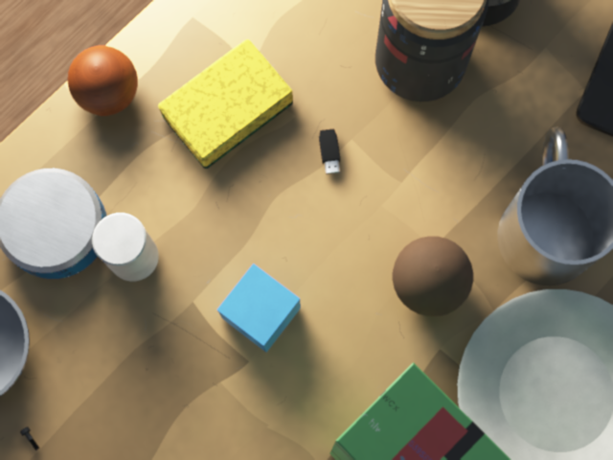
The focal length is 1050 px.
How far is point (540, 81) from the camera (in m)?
0.888
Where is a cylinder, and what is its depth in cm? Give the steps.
Location: (125, 246)
Edge pixels: (107, 265), (144, 229)
Size in pixels = sqrt((144 - 107)^2 + (265 - 229)^2) = 52 px
True size: about 3.8 cm
Depth = focal length * true size / size in pixels = 1050 * 3.8 / 52 = 76.7 cm
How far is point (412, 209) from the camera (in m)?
0.864
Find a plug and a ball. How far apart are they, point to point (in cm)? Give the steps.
Plug: pixel (329, 150), depth: about 86.6 cm
Ball: pixel (102, 80), depth: about 83.5 cm
Gap across the image: about 18.8 cm
Depth gap = 86.6 - 83.5 = 3.1 cm
Straight-line distance = sqrt(gap across the image^2 + depth gap^2) = sqrt(18.8^2 + 3.1^2) = 19.1 cm
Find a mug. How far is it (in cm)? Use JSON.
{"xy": [557, 218], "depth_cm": 85.7}
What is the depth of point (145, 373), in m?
0.836
